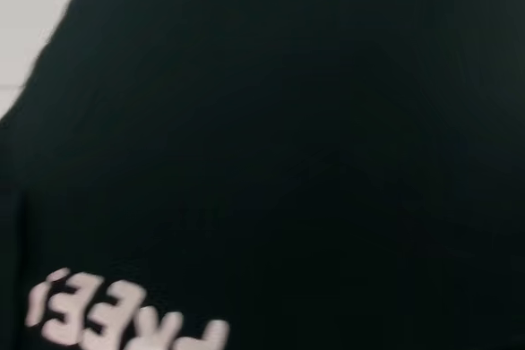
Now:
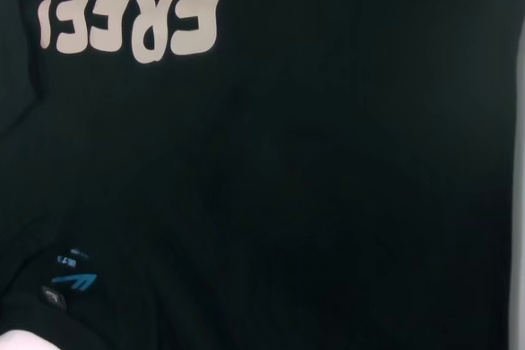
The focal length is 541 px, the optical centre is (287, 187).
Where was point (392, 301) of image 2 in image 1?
out of view
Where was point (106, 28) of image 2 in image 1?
[99, 335]
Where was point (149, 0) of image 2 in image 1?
[149, 326]
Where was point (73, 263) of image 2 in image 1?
out of view
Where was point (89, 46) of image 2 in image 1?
[77, 344]
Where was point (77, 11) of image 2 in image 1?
[73, 307]
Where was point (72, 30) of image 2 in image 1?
[63, 323]
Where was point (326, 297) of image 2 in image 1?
out of view
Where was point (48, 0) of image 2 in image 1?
[45, 285]
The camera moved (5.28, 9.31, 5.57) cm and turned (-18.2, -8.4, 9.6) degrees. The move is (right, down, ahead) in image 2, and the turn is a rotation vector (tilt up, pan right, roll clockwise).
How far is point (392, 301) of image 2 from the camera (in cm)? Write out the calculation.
Match in image 1: out of view, so can't triangulate
Depth ≈ 21.2 cm
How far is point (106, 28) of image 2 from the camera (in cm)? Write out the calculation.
Match in image 1: (99, 335)
Lens distortion: small
Corrected for the turn = (99, 335) rotated by (18.2, 8.4, -9.6) degrees = (201, 179)
Parallax in y = 179 - 28 = 151 px
Pixels from centre = 179 - 187 = -8 px
Depth = (focal length × move down - pixels from centre × move ahead) / parallax = (541 × 9.31 - (-8) × 5.57) / 151 = (5036.71 - (-44.56)) / 151 = 5081.27 / 151 = 33.7 cm
